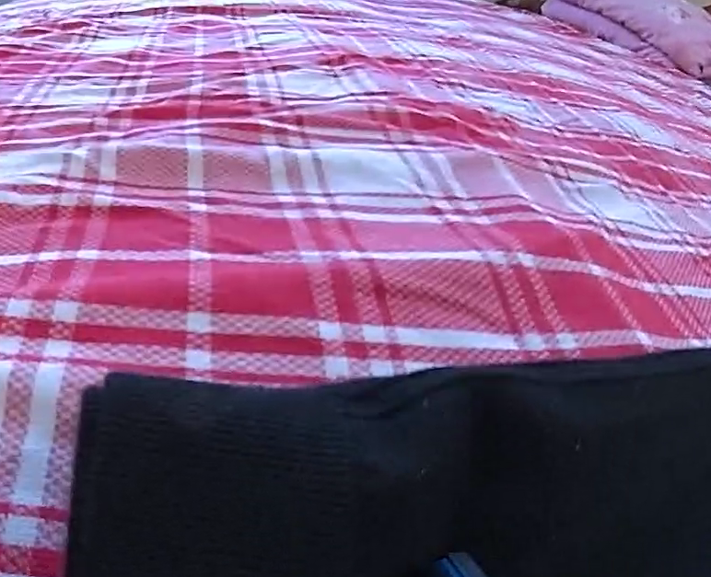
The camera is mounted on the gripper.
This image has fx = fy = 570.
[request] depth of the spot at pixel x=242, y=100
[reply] ~13.3 inches
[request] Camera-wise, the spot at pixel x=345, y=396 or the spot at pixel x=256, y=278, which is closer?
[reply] the spot at pixel x=345, y=396
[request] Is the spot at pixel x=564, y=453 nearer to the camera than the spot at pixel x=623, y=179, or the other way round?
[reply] the spot at pixel x=564, y=453
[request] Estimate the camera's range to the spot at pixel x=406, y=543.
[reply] ~3.9 inches
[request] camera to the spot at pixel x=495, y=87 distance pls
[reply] ~18.9 inches
